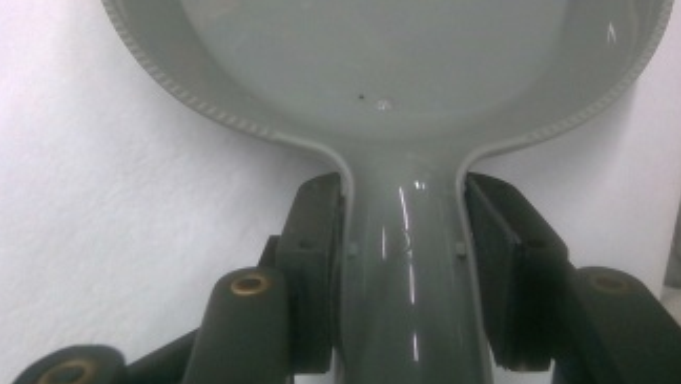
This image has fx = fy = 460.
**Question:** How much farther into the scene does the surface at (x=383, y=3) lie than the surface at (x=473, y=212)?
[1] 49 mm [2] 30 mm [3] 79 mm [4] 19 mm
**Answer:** 3

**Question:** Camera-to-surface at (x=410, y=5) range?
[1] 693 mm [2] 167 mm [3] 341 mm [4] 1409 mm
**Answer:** 2

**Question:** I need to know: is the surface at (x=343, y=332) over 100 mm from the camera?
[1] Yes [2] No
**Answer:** 2

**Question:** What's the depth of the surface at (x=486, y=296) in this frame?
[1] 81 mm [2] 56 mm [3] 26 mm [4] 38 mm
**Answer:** 1

